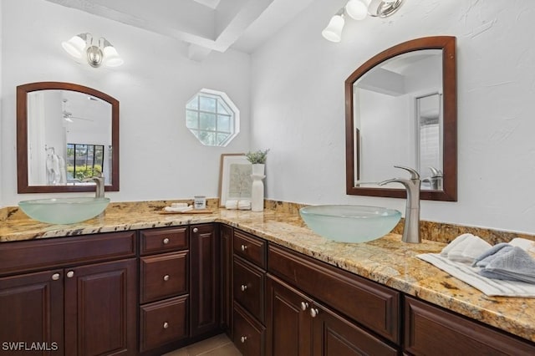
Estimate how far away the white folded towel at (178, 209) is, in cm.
212.1
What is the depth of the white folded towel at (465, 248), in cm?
92.1
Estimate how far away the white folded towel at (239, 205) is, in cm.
235.2
